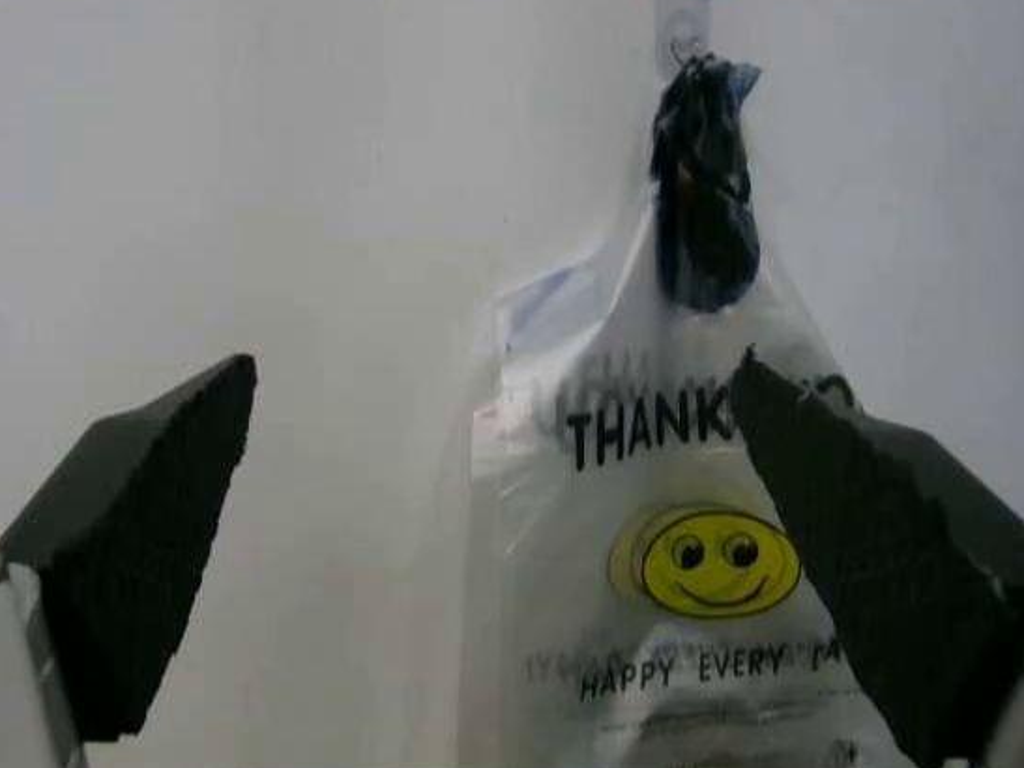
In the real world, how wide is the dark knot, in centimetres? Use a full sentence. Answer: The true width of the dark knot is 6.0 cm.
